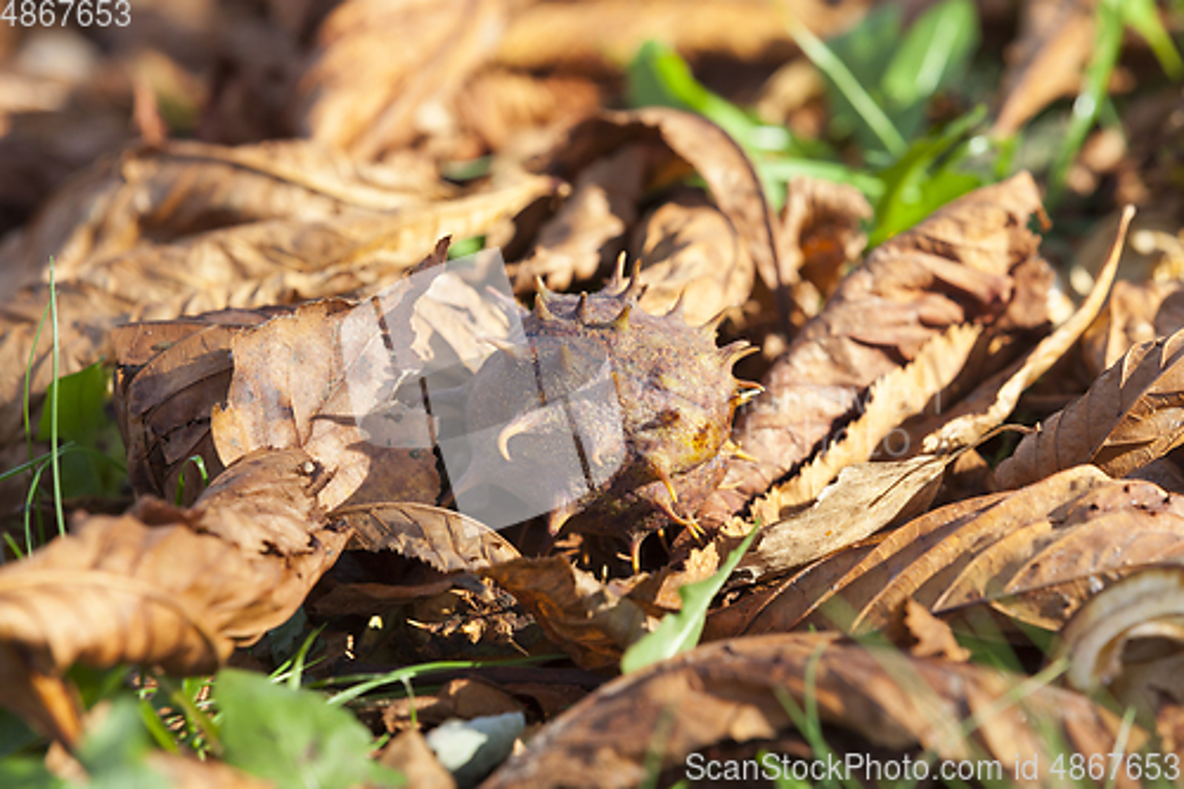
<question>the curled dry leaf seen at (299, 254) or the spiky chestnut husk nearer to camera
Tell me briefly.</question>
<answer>Closer: the spiky chestnut husk</answer>
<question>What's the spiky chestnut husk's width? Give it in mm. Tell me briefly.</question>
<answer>The spiky chestnut husk: about 48 millimeters.</answer>
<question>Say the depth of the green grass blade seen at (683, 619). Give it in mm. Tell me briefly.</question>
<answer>Approximately 163 millimeters.</answer>
